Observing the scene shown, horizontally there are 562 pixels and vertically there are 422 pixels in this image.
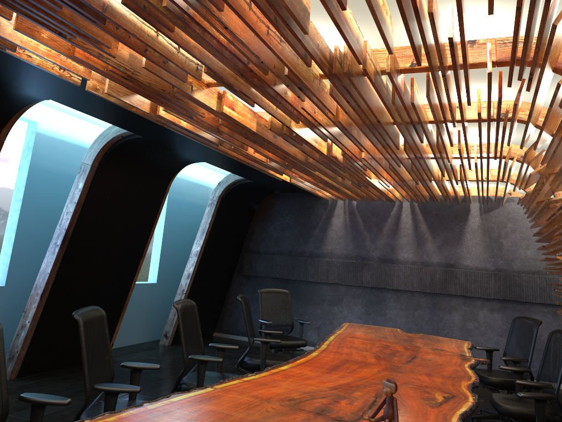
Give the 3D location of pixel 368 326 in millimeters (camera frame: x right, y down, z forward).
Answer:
(1280, 1663, 7493)

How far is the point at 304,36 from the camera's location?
2809 mm

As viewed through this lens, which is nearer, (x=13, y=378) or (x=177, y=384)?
(x=177, y=384)

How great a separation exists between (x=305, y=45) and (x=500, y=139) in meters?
5.05

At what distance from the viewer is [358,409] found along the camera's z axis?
3.19 metres

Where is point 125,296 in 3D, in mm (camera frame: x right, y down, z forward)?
(-2367, 1280, 7740)

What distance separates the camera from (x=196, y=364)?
4.91 metres

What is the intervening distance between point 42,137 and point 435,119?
5.54 m

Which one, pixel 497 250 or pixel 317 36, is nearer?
pixel 317 36

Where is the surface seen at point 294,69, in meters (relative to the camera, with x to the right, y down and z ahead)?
(0.10, -0.96, 3.24)

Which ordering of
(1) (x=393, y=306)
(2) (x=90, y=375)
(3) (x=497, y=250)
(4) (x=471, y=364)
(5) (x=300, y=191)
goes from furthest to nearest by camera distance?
1. (5) (x=300, y=191)
2. (1) (x=393, y=306)
3. (3) (x=497, y=250)
4. (4) (x=471, y=364)
5. (2) (x=90, y=375)

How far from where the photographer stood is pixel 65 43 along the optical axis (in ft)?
10.6

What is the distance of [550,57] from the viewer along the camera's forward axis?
2.72 m

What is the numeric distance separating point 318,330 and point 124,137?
5.66 m

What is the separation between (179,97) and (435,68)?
7.06ft

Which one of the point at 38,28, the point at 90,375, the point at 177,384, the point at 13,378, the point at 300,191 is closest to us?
the point at 38,28

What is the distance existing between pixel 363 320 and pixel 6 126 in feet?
23.2

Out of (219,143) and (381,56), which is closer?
(381,56)

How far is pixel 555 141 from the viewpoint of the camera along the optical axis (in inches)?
154

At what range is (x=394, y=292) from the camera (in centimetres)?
952

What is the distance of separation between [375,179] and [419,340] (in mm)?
2470

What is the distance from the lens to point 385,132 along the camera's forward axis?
4.61m

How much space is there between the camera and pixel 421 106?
4.12 meters
